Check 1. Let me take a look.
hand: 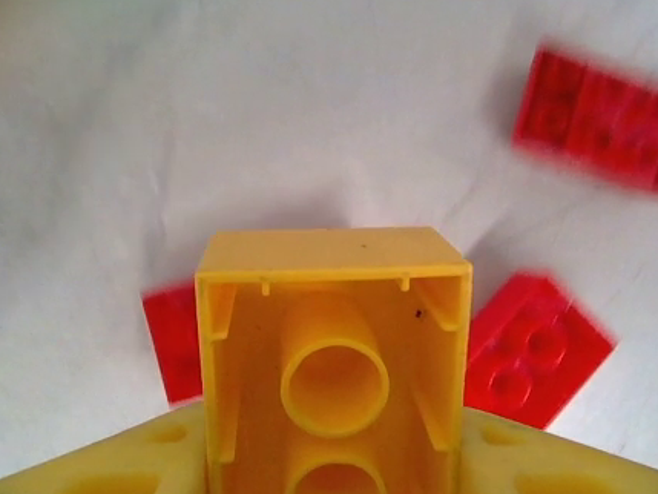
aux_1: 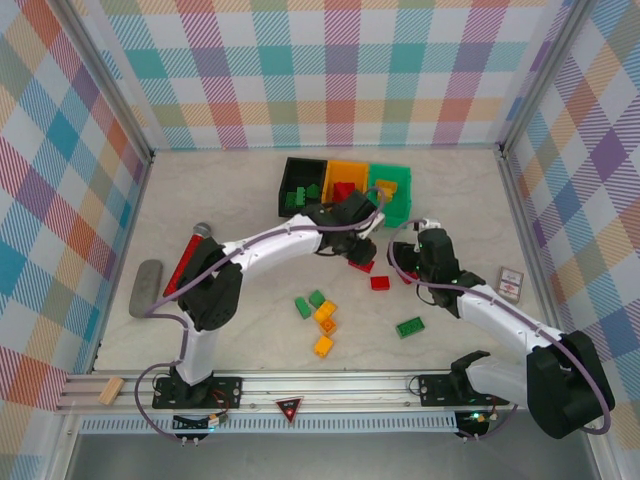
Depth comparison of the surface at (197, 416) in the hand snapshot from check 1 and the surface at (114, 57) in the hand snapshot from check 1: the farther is the surface at (114, 57) in the hand snapshot from check 1.
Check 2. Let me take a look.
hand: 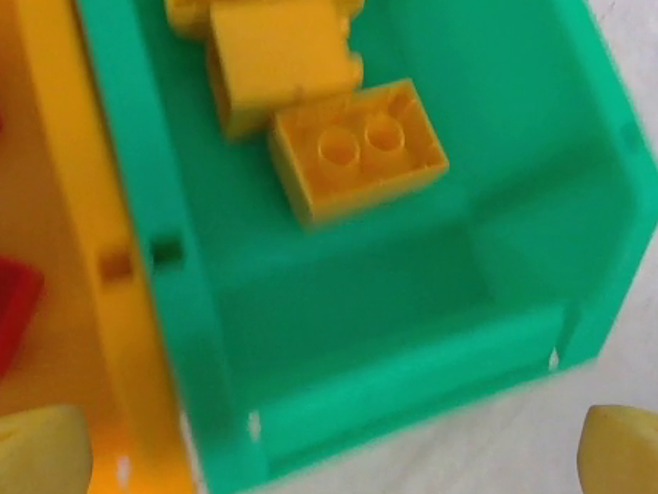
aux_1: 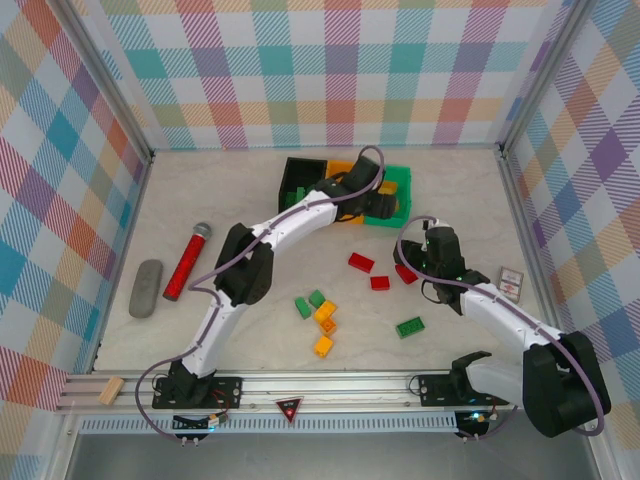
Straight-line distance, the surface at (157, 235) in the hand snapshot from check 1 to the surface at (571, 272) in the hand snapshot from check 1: 14cm.
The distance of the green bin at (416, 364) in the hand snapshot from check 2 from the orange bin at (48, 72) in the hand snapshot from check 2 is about 11cm.
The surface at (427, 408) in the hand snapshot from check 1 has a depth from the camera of 9cm.
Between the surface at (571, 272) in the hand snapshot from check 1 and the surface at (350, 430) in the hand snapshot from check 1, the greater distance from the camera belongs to the surface at (571, 272) in the hand snapshot from check 1.
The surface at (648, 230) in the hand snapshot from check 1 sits 21cm from the camera.
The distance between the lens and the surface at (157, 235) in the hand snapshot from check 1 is 18cm.
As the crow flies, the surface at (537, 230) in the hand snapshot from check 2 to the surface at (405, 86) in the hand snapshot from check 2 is 6cm.
